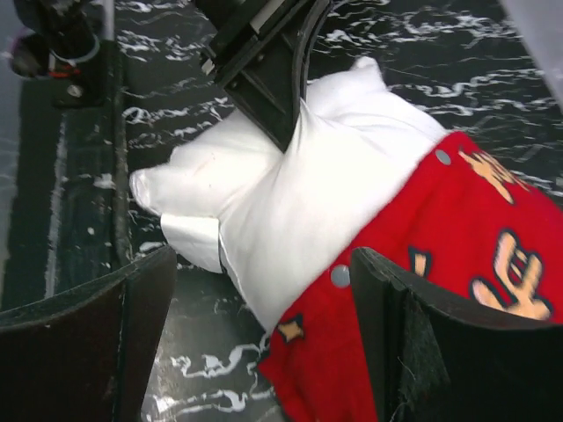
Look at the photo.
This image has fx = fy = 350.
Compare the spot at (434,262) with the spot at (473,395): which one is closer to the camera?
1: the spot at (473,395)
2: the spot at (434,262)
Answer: 1
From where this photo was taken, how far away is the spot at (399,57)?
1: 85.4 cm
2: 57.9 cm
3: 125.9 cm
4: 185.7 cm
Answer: 2
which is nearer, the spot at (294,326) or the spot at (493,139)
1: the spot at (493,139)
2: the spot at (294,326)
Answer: 2
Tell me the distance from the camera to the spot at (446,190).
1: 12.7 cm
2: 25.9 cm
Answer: 2
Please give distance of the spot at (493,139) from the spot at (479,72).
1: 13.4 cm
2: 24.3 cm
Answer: 1
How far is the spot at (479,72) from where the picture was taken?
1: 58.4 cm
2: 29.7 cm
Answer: 1
